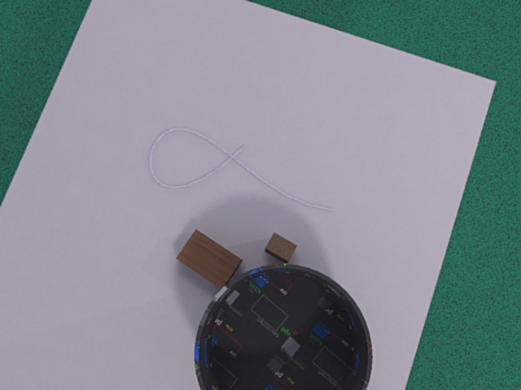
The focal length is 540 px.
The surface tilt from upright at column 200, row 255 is 90 degrees.
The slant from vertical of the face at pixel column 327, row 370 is 90 degrees.
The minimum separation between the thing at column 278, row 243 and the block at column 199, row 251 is 3 centimeters.
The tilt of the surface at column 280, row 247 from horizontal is 0 degrees.
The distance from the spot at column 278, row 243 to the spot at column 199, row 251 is 10 centimeters.
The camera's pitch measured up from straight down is 10 degrees.
